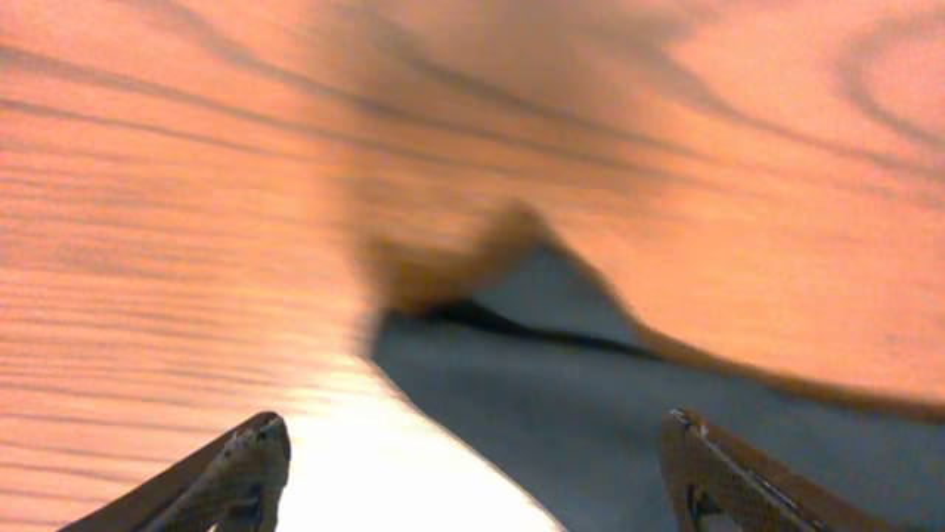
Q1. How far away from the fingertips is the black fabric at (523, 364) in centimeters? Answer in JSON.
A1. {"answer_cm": 10.2}

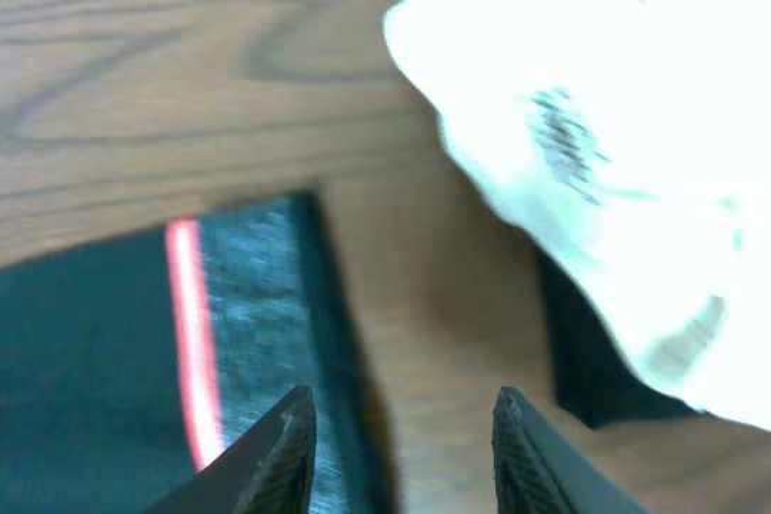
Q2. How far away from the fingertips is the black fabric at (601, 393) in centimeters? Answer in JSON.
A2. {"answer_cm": 9.9}

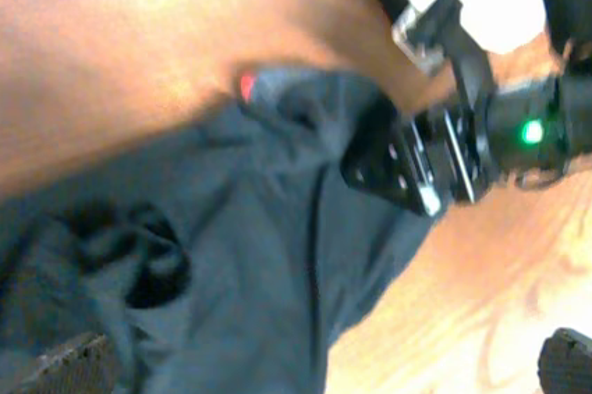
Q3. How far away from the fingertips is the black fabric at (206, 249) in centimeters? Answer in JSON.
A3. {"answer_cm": 22.5}

